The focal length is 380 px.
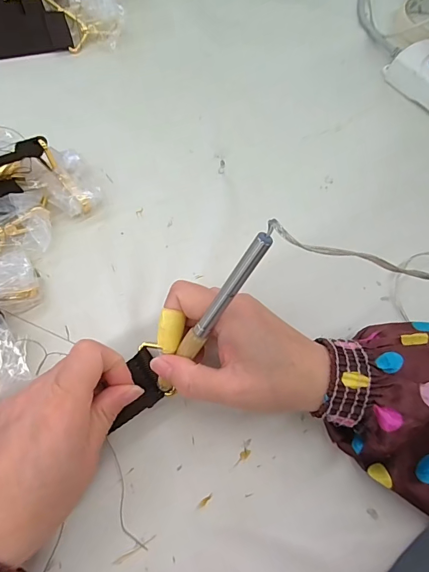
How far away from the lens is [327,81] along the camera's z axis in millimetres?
458

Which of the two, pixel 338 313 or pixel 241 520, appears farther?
pixel 338 313

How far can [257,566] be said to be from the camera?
23.0 cm

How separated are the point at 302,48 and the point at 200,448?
1.583 ft

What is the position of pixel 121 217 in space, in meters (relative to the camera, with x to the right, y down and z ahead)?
(-0.080, -0.059, 0.332)

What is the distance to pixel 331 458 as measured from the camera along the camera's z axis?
0.26 m

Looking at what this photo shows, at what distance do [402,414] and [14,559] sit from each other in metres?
0.21

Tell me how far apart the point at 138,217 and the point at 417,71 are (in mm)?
353

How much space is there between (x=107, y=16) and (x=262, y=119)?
203 millimetres

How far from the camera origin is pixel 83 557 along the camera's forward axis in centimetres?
22.6

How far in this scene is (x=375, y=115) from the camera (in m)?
0.43

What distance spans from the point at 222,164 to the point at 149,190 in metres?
0.07

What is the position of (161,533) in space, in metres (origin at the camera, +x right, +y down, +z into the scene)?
(-0.032, 0.151, 0.235)

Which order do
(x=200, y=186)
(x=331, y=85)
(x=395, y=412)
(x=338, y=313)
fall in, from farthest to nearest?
(x=331, y=85), (x=200, y=186), (x=338, y=313), (x=395, y=412)

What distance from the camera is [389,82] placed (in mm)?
454

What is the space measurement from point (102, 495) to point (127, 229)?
0.20m

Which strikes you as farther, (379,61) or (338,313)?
(379,61)

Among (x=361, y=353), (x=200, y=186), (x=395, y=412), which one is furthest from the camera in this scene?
(x=200, y=186)

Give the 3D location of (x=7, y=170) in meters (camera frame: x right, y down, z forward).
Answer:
(-0.173, -0.096, 0.322)

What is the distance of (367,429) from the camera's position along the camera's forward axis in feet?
0.76

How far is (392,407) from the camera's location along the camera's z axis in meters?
0.22

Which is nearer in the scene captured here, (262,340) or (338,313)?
(262,340)

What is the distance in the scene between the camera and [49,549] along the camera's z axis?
226 millimetres
